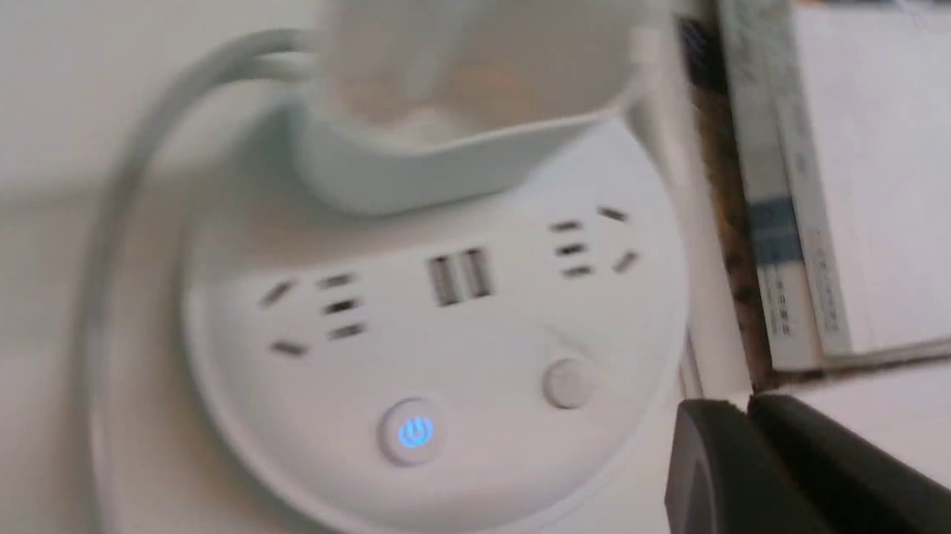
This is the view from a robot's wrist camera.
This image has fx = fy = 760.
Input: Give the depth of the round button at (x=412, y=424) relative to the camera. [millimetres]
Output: 188 millimetres
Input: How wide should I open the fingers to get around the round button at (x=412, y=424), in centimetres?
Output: 1.6 centimetres
